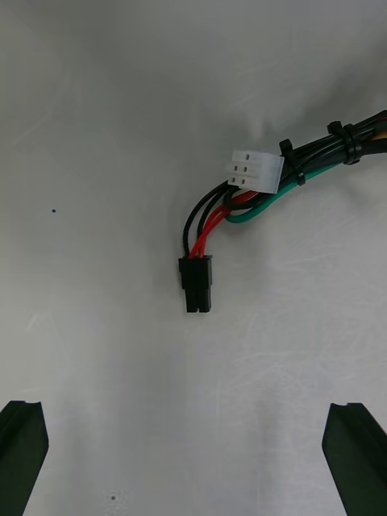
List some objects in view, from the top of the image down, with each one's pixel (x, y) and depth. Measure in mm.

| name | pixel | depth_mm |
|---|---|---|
| black wire bundle | [347, 144] | 120 |
| white plastic connector | [256, 171] | 113 |
| black cable connector | [196, 273] | 143 |

